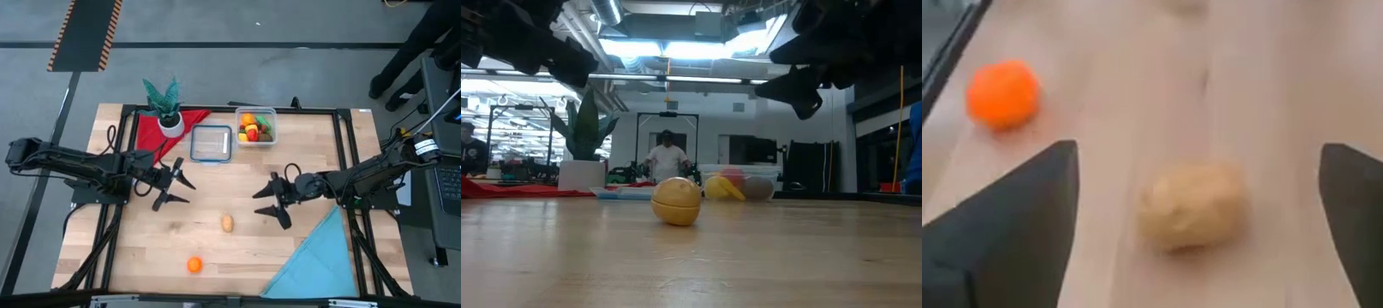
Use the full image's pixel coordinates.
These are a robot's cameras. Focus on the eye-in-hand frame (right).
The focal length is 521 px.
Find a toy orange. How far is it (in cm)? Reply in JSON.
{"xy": [1002, 95], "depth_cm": 36.2}
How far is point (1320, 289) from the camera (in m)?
0.227
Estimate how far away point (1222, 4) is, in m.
0.412
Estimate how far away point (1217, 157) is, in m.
0.300
